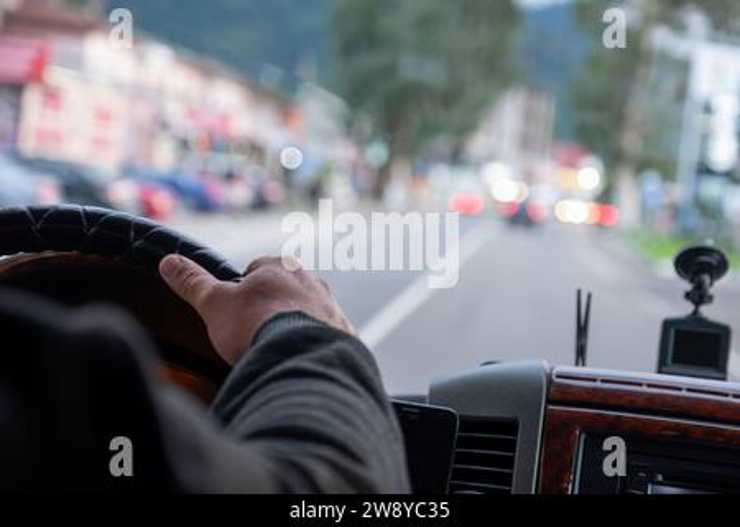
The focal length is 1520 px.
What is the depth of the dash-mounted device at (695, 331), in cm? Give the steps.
Edges: (705, 245), (691, 376)
True size ≈ 25.2 cm
Size in pixels = √((705 − 691)² + (376 − 245)²) = 132 px
Distance = focal length × true size ÷ size in pixels = 1520 × 25.2 ÷ 132 = 290.2 cm
